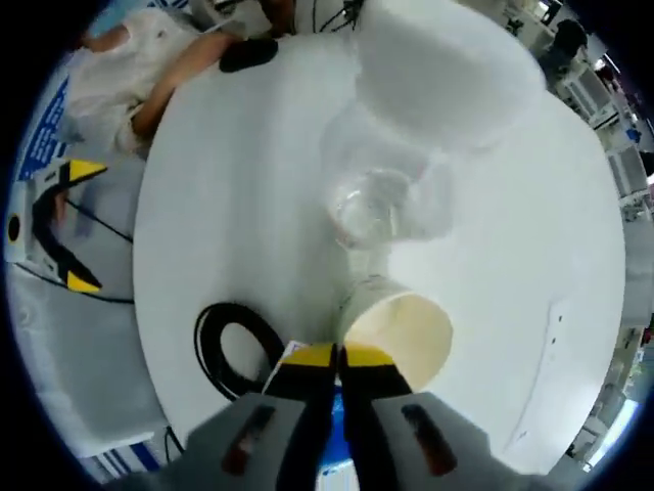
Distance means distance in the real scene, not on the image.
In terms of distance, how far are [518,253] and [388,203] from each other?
16.8 cm

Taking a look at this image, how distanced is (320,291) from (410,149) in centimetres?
16.3

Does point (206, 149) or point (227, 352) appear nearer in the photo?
point (227, 352)

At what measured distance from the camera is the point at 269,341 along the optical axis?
16.8cm

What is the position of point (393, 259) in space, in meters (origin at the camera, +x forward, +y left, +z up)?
(0.183, -0.051, -0.010)

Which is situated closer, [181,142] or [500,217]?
[500,217]

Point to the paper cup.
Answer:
(404, 332)

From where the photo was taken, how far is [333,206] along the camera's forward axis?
18.9 cm

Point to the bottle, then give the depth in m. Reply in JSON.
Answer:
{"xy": [373, 210], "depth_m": 0.188}

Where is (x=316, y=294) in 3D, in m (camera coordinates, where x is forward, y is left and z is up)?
(0.183, 0.017, -0.040)

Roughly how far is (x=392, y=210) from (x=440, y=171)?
0.231 feet

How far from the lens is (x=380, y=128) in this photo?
0.195m

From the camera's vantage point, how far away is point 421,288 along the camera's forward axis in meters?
0.180

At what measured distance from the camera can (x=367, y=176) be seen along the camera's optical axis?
190 millimetres

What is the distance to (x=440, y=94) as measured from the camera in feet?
0.649

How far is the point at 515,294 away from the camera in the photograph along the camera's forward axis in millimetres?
175

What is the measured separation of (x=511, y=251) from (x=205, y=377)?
37.4 centimetres

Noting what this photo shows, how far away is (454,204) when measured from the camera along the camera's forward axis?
186 millimetres

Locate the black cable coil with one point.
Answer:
(235,348)
